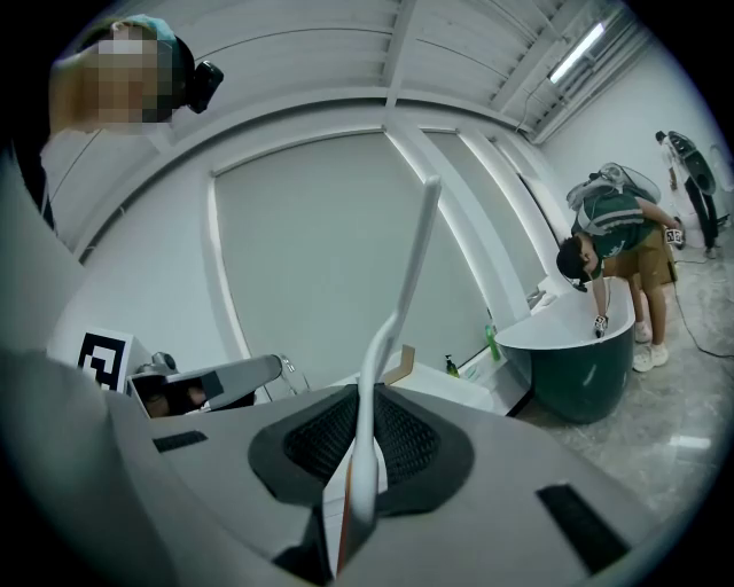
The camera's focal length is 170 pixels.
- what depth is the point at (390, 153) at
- 121.6cm.
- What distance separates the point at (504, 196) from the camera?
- 136.9cm.
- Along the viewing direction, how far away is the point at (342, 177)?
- 108.8cm.
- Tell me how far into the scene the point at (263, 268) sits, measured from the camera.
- 89.4cm.
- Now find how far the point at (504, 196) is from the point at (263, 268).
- 223.4cm.
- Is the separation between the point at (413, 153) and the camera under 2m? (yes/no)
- Yes.
